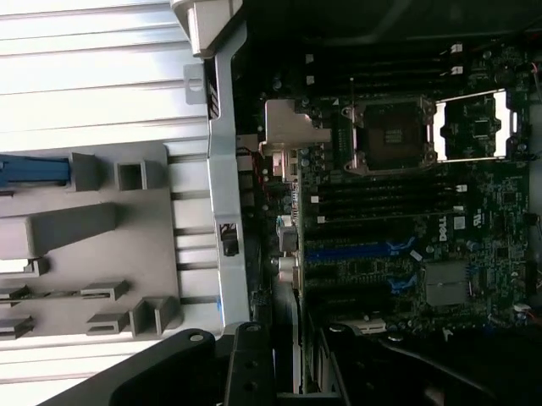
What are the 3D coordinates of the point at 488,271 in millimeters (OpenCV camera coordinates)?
(234, 70, 354)

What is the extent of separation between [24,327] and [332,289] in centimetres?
33.9

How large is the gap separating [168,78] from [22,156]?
0.160m

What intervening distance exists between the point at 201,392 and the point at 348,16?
0.922 feet

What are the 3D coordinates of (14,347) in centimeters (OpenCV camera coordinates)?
(-29.7, 16.3, 38.3)

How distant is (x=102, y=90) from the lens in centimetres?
35.4

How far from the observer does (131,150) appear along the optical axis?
1.171ft

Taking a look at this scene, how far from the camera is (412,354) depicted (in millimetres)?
91

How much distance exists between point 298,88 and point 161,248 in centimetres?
22.3

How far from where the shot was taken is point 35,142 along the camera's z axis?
1.180 ft

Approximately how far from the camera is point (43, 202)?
36.0 centimetres

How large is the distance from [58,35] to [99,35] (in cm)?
4.3

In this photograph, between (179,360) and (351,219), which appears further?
(351,219)

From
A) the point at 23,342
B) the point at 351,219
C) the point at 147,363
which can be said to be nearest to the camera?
the point at 147,363

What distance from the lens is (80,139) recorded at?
35.9 centimetres

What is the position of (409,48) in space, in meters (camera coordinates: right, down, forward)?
(0.138, -0.157, 0.327)

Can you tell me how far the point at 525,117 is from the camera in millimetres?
340

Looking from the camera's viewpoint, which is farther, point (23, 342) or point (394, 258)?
point (23, 342)

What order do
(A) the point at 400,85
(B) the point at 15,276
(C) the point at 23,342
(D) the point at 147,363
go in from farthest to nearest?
(C) the point at 23,342
(B) the point at 15,276
(A) the point at 400,85
(D) the point at 147,363

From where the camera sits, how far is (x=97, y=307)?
1.208 ft

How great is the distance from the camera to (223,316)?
20.4cm

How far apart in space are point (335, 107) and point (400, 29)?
89 mm

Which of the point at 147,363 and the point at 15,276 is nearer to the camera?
the point at 147,363
